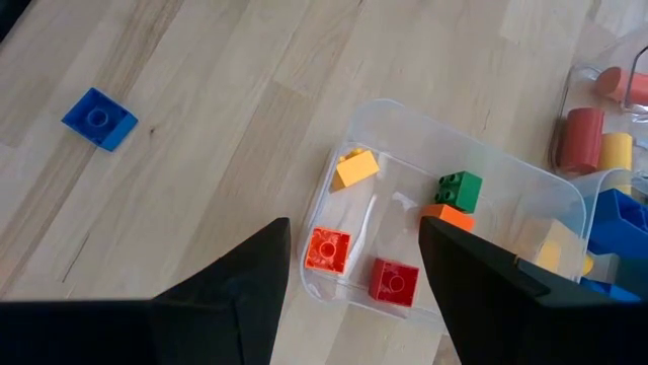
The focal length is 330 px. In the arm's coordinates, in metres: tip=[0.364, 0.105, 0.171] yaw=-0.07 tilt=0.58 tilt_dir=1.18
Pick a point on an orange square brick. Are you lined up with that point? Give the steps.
Orange square brick: at (327, 253)
Where the gripper would land: (292, 242)
Error right in the image ≈ 0.025 m
Error up in the image ≈ -0.008 m
Image right, in the arm's axes = (cos(yaw), sin(yaw)) = (cos(-0.07), sin(-0.07)) = (0.998, -0.070)
Image up, in the arm's axes = (-sin(yaw), cos(yaw)) = (0.070, 0.998)
Move = error right * image right + error up * image up = 0.025 * (0.998, -0.070) + (-0.008) * (0.070, 0.998) = (0.024, -0.010) m
Goal = tip + move = (0.364, 0.105) + (0.024, -0.010) = (0.388, 0.095) m
Distance to move = sqrt(0.024^2 + (-0.010)^2) = 0.026 m
Lined up (within 0.02 m)? 0.026 >= 0.02, so no
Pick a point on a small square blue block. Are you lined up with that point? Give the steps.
Small square blue block: at (97, 117)
Where the gripper would land: (292, 242)
Error right in the image ≈ -0.147 m
Error up in the image ≈ 0.088 m
Image right, in the arm's axes = (cos(yaw), sin(yaw)) = (cos(-0.07), sin(-0.07)) = (0.998, -0.070)
Image up, in the arm's axes = (-sin(yaw), cos(yaw)) = (0.070, 0.998)
Move = error right * image right + error up * image up = -0.147 * (0.998, -0.070) + 0.088 * (0.070, 0.998) = (-0.141, 0.098) m
Goal = tip + move = (0.364, 0.105) + (-0.141, 0.098) = (0.223, 0.203) m
Distance to move = sqrt((-0.141)^2 + 0.098^2) = 0.172 m
Lined up (within 0.02 m)? 0.172 >= 0.02, so no
